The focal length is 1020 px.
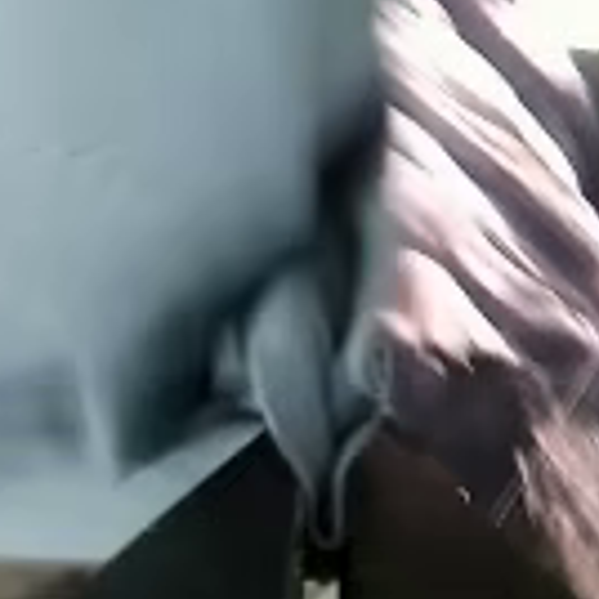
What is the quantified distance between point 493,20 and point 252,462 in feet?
0.358

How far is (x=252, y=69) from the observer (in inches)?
8.90

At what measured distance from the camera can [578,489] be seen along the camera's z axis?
25.2cm

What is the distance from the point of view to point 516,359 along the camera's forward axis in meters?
0.243

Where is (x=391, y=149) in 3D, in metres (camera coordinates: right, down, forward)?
(0.021, -0.034, 0.230)

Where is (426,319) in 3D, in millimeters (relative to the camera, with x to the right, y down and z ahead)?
(31, 5, 250)

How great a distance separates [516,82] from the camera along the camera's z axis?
0.676ft

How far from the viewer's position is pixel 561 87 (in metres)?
0.202

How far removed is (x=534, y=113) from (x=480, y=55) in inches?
0.63

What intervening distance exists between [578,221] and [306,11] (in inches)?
2.89

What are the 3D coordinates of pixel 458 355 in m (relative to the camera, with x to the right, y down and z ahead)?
(0.039, 0.014, 0.251)

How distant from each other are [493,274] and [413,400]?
4.7cm

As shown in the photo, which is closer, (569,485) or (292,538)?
(292,538)

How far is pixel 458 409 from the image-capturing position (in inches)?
10.19

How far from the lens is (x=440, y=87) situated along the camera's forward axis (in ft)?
0.705

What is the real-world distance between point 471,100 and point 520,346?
6.1 centimetres

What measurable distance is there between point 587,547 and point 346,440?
0.133 metres

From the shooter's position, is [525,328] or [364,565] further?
[525,328]

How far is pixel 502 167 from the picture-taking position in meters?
0.218

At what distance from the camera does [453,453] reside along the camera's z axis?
26.7cm
